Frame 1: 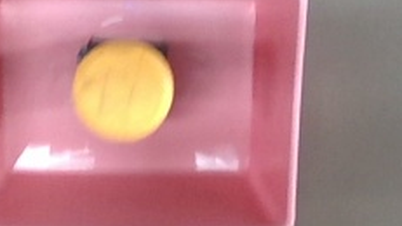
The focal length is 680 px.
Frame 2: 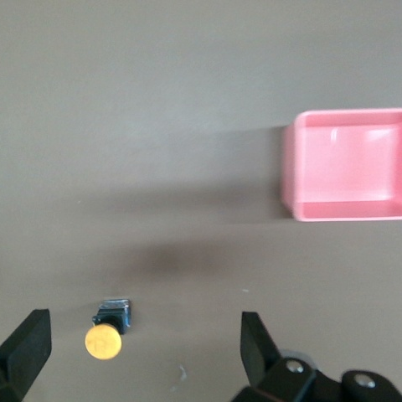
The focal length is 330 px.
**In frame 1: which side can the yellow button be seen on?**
left

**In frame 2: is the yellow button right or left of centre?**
left

